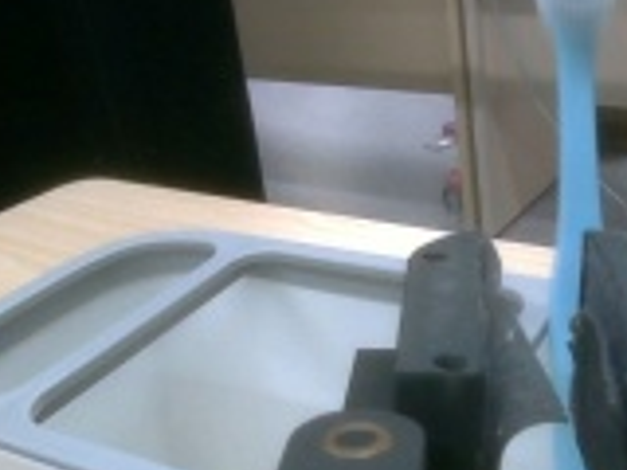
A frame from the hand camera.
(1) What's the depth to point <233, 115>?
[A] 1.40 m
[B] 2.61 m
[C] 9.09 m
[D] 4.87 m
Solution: A
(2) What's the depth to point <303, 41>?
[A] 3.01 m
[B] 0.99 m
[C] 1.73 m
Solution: C
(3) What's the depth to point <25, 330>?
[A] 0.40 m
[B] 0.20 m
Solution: B
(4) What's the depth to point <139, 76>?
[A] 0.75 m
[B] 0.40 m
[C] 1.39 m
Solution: C
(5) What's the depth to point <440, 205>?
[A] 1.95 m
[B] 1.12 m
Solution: A
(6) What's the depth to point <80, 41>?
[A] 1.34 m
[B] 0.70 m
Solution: A
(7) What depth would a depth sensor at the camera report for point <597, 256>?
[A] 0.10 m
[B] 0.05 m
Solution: A
